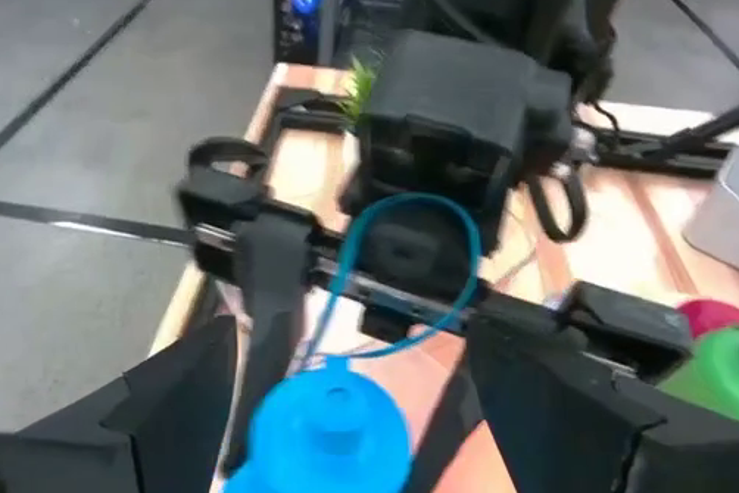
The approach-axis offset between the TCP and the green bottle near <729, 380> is 5.9 in.
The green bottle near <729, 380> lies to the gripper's right.
